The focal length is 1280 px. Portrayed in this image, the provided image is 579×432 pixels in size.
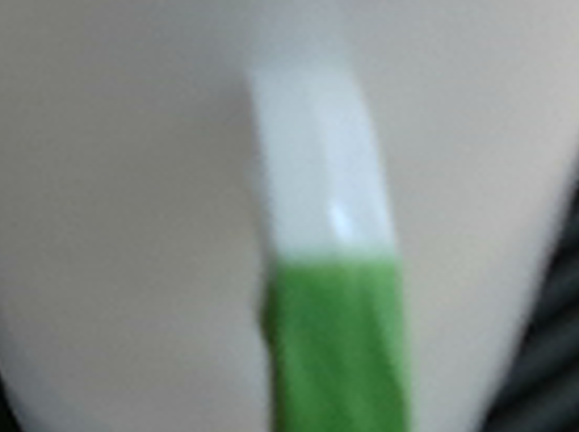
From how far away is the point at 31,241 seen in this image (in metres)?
0.11

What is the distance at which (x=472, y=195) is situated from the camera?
0.11 meters

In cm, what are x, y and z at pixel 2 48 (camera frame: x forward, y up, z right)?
(9.2, 1.2, -2.1)

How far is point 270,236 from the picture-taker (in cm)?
7.9

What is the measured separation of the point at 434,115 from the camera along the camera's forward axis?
0.10 m

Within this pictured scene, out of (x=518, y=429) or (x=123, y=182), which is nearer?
(x=123, y=182)

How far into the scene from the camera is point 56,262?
112 mm

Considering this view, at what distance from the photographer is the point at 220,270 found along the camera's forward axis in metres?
0.11

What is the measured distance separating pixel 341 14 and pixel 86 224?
3.2 centimetres

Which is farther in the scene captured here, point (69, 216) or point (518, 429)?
point (518, 429)

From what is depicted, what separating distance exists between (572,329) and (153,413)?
66 mm

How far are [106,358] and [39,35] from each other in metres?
0.04

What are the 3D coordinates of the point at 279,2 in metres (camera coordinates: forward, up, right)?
(0.084, 0.014, -0.001)

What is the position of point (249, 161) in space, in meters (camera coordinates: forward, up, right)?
(0.096, 0.004, -0.003)

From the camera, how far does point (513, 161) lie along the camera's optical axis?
10.6 centimetres

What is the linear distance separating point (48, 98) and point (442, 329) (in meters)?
0.05

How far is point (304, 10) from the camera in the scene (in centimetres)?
8.5

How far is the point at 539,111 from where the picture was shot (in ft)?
0.34

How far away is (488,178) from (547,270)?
0.07 meters

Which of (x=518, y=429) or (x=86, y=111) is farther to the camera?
(x=518, y=429)
